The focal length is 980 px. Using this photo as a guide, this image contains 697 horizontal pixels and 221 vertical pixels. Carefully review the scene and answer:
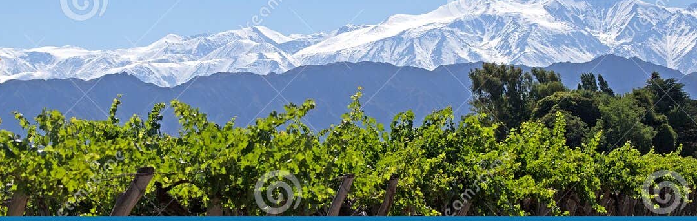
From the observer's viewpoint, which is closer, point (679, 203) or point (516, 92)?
point (679, 203)

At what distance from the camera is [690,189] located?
3047 cm

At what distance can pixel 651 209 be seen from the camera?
882 inches

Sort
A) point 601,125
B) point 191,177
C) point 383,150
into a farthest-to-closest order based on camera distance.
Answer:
point 601,125 > point 383,150 > point 191,177

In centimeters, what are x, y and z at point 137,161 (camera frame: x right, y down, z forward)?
(-165, 40, 773)

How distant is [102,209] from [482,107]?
60397 mm

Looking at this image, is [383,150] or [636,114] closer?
[383,150]

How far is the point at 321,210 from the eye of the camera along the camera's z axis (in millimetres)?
9760

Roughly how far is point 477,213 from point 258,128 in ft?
18.1

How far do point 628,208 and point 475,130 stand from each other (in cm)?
1120

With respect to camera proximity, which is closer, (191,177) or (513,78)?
(191,177)

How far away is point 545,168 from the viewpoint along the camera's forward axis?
1437cm

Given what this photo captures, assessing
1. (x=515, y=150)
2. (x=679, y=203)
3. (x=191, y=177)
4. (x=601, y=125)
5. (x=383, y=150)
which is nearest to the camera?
(x=191, y=177)

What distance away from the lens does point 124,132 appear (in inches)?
433

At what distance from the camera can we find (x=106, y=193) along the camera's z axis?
843cm

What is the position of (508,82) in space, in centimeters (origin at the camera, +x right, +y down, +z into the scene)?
(1153, -203, 7028)

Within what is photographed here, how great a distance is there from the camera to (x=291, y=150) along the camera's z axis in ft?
25.6

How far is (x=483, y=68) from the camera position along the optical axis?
234 ft

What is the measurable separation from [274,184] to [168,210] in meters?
1.36

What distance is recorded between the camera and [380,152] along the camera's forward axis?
11322 millimetres

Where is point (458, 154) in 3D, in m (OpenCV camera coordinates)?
(1.34, 0.54, 11.88)
